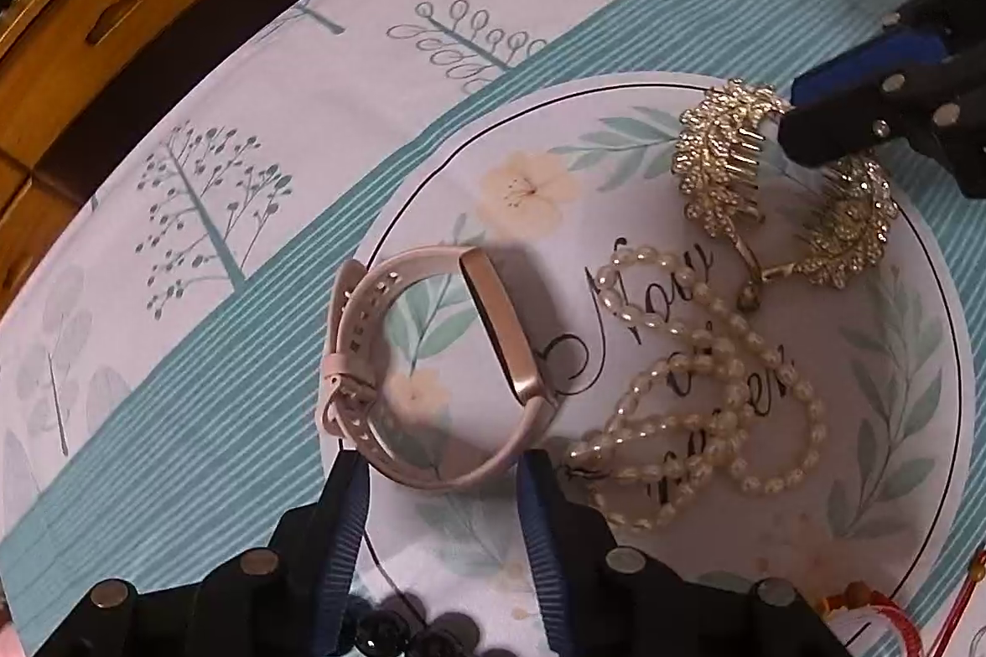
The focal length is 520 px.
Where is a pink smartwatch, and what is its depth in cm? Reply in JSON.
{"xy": [362, 297], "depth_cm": 15.1}
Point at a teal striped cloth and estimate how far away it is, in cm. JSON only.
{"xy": [189, 475], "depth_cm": 16.2}
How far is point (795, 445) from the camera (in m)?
0.108
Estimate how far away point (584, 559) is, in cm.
7.6
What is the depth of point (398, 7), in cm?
21.0
